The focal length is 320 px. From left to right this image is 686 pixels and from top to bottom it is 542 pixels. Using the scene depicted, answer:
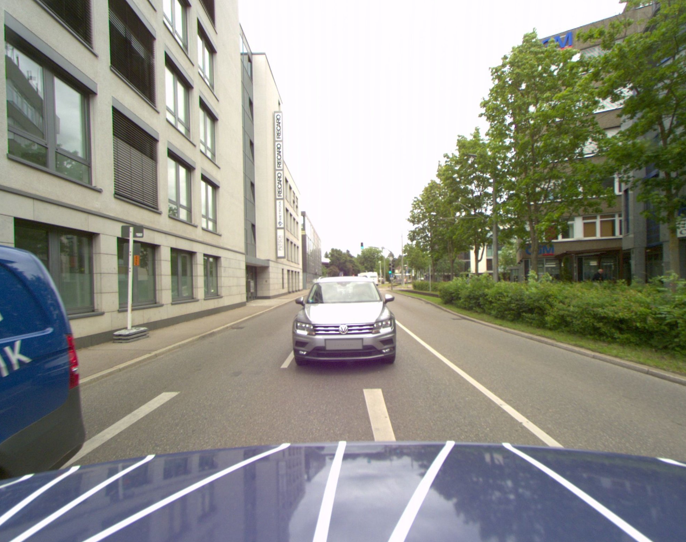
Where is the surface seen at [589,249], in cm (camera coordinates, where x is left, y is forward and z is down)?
(-1967, 2557, -165)

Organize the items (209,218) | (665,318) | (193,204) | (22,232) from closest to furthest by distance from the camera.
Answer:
(665,318) < (22,232) < (193,204) < (209,218)

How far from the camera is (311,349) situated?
502 centimetres

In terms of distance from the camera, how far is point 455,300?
16.0 metres

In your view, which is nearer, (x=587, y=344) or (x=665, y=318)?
(x=665, y=318)

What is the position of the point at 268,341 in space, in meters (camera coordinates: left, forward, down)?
(2.14, 9.08, 2.02)

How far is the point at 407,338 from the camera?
8.93 meters

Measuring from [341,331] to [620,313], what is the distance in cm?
581

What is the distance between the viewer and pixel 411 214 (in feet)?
136

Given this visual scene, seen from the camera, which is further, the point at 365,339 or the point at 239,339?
the point at 239,339

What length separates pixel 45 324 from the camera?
2.19 meters

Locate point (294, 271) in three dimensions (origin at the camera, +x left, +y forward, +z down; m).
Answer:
(6.03, 40.20, 0.04)

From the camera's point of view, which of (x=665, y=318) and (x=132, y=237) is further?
(x=132, y=237)

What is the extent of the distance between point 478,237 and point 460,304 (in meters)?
14.1

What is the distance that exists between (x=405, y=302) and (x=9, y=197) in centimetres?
2014

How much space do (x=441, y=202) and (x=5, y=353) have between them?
3662 cm

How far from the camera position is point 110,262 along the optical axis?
8430 millimetres

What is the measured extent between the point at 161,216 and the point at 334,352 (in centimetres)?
903

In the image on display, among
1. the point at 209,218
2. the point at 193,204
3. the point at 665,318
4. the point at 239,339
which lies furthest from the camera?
the point at 209,218

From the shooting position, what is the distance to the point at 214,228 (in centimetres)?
1622

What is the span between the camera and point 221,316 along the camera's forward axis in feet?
49.0

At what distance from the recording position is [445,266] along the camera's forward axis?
2349 inches

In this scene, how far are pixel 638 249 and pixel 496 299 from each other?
13949 mm
